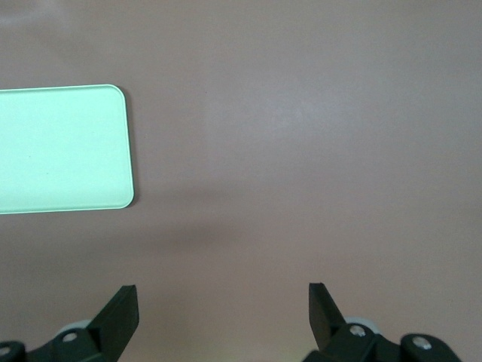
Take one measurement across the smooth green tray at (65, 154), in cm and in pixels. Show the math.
True size: about 26.6 cm
Opposite edges: (61, 87), (67, 210)
Apparent size = sqrt((67 - 61)^2 + (210 - 87)^2) = 123 px
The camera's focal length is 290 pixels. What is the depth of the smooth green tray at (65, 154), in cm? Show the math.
Depth = focal length * true size / apparent size = 290 * 26.6 / 123 = 62.7 cm
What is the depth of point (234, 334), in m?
0.68
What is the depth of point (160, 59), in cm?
60.8
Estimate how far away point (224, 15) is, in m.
0.60
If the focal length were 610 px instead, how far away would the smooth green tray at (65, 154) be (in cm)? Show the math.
Depth = focal length * true size / apparent size = 610 * 26.6 / 123 = 131.9 cm
